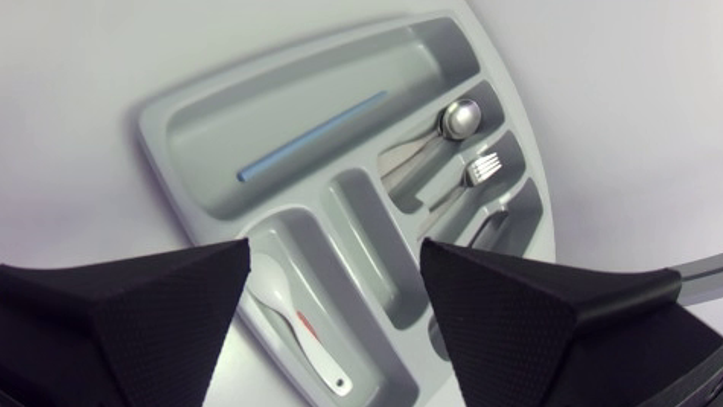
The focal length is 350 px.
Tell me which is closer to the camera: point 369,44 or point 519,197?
point 369,44

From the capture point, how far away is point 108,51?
17.0 cm

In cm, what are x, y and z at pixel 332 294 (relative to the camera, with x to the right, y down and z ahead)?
(-2.0, 6.5, 23.9)

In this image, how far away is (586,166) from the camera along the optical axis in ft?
1.976

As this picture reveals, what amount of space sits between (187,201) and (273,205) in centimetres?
5.0

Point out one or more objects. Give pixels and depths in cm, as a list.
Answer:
- spoon (457,121): 37.2 cm
- fork (478,168): 38.9 cm
- organizer (194,131): 20.4 cm
- blue stick (312,136): 26.2 cm
- small white utensil (300,325): 22.7 cm

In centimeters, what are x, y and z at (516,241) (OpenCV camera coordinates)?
(18.2, 4.9, 37.8)

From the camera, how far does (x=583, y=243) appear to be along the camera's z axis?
70.3cm

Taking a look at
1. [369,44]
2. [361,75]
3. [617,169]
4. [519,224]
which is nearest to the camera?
[369,44]

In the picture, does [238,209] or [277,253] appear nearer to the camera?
[238,209]

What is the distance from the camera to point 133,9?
0.599 feet

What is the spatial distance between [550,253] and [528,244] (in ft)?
0.750

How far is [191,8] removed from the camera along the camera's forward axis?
0.701ft

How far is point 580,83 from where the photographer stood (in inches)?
20.33

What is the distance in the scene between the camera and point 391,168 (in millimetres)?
312

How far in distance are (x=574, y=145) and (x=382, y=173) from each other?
508 millimetres

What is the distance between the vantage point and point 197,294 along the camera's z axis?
75 millimetres

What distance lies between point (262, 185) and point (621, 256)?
0.827m
